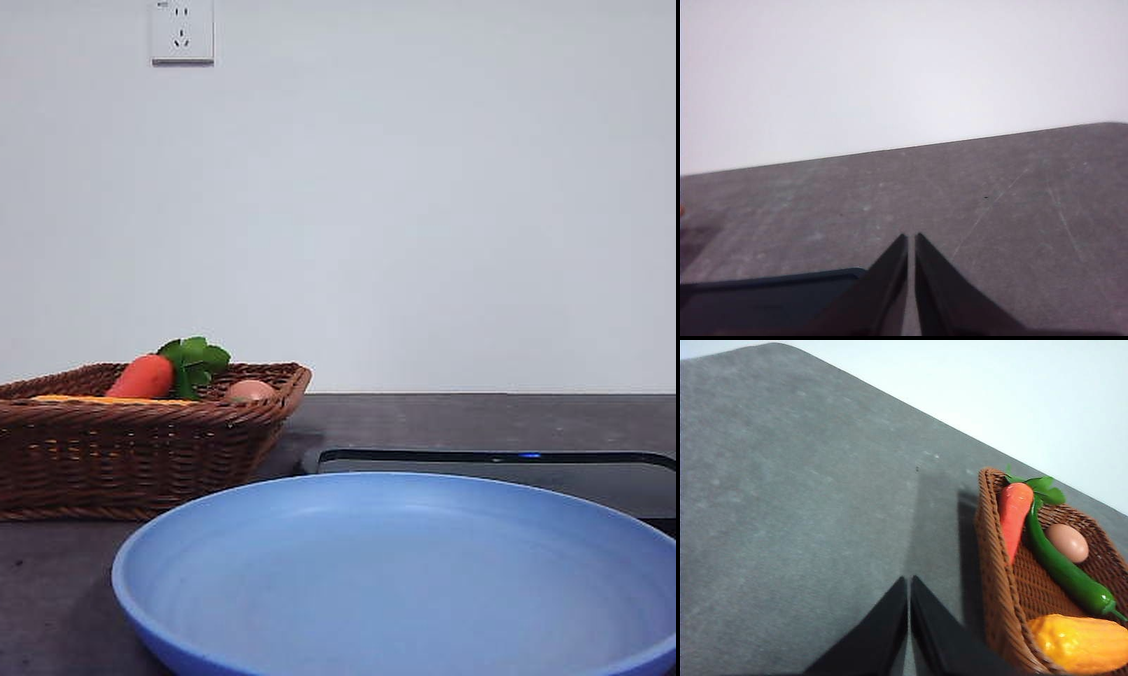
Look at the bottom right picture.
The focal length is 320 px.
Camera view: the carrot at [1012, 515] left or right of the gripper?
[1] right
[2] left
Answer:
1
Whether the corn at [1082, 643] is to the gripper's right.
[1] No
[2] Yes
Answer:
2
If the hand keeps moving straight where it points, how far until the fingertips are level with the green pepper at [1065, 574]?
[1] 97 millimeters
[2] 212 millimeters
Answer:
2
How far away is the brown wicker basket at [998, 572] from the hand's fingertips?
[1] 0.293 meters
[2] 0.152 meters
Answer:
2
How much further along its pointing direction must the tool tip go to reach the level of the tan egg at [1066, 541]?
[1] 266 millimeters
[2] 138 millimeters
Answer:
1
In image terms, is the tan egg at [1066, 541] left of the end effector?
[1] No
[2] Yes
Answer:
1
